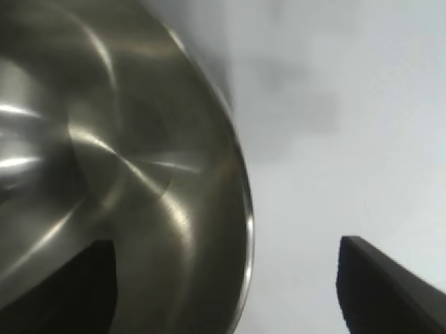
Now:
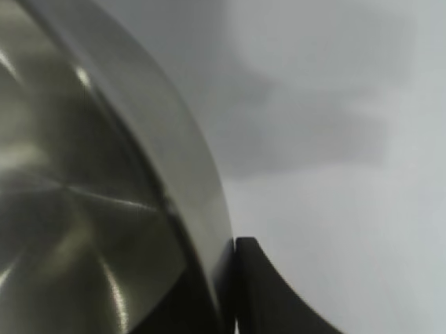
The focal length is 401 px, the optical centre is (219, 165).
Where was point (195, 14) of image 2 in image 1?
out of view
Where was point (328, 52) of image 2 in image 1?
out of view
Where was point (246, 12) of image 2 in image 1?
out of view
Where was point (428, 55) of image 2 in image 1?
out of view
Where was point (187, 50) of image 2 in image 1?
out of view
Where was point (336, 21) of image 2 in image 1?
out of view
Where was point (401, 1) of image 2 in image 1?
out of view
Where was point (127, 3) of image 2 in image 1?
out of view
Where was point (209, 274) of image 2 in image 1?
on the gripper
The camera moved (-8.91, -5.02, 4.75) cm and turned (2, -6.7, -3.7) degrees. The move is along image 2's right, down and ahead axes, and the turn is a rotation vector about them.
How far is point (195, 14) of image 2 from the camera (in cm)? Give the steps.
In image 1: out of view, so can't triangulate
Depth by eye ~ 21.0 cm
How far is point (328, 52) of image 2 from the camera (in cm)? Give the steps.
In image 1: out of view, so can't triangulate
Depth by eye ~ 19.0 cm
